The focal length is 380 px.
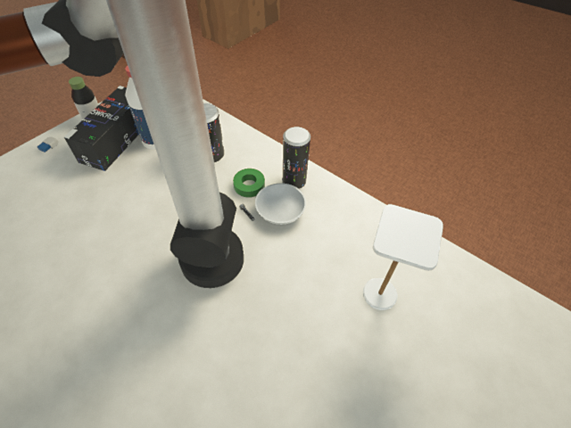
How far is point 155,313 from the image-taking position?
65.3cm

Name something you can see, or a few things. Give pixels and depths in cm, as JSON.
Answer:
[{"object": "bowl", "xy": [280, 203], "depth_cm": 80.0}, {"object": "box", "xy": [103, 132], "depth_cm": 81.3}, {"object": "plug", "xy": [47, 144], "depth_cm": 88.0}]

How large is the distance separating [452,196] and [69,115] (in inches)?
84.46

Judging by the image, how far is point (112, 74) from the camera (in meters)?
2.465

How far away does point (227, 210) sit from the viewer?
628 mm

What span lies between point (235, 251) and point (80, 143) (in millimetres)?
411

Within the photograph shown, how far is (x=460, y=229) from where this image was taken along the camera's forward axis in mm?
1780

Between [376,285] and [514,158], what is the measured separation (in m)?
1.809

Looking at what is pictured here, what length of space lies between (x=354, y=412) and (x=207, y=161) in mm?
419

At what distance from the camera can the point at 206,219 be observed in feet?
1.859

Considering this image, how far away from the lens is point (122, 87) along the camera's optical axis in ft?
2.984

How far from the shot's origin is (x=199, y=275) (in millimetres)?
659

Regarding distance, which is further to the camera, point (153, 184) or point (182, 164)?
point (153, 184)

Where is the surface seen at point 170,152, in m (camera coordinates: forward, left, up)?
(0.455, 0.135, 0.072)

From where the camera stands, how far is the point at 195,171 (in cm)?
48.6

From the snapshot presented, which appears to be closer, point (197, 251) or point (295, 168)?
point (197, 251)

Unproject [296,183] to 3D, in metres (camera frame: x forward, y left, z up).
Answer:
(0.808, -0.023, 0.065)

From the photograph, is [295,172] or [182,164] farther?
[295,172]
